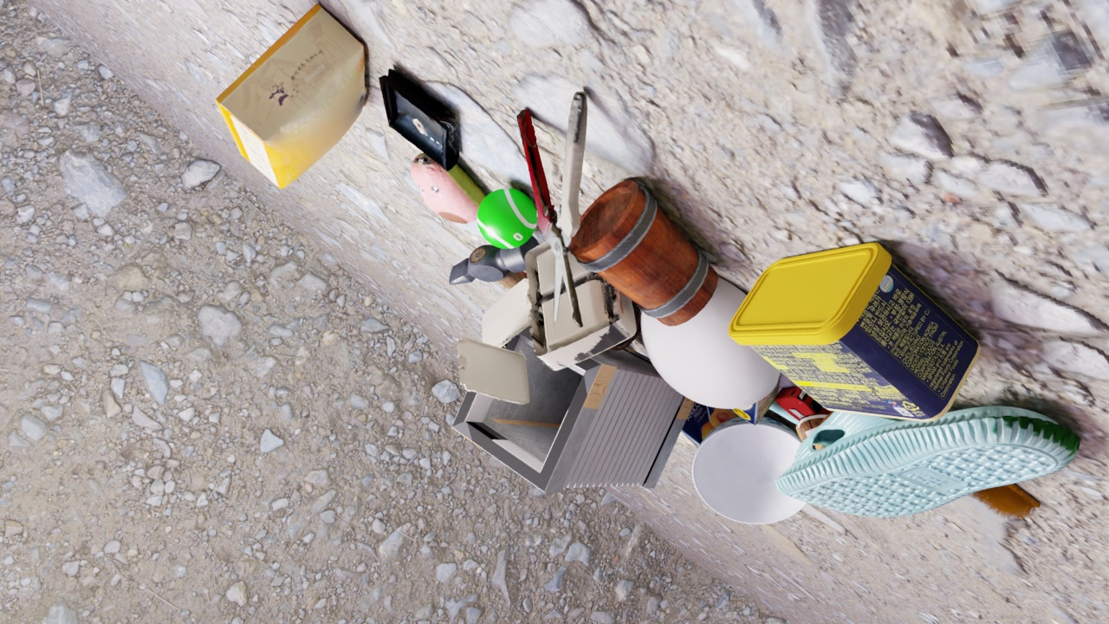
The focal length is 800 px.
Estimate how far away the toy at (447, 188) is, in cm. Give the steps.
Opposite edges: (410, 169), (485, 196)
Actual span parallel to the image plane ≈ 9.4 cm
Apparent span = √((485 - 410)² + (196 - 169)²) = 80 px
Distance from the camera = focal length × actual span / apparent span = 800 × 9.4 / 80 = 94.0 cm
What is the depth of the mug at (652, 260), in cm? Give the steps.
Opposite edges: (592, 203), (700, 311)
Actual span parallel to the image plane ≈ 13.3 cm
Apparent span = √((700 - 592)² + (311 - 203)²) = 153 px
Distance from the camera = focal length × actual span / apparent span = 800 × 13.3 / 153 = 69.5 cm
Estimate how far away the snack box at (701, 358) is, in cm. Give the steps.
Opposite edges: (657, 372), (779, 372)
Actual span parallel to the image plane ≈ 13.1 cm
Apparent span = 779 - 657 = 122 px
Distance from the camera = focal length × actual span / apparent span = 800 × 13.1 / 122 = 85.9 cm
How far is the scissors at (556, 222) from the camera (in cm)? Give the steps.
Opposite edges: (578, 92), (578, 326)
Actual span parallel to the image plane ≈ 19.0 cm
Apparent span = 326 - 92 = 234 px
Distance from the camera = focal length × actual span / apparent span = 800 × 19.0 / 234 = 65.0 cm
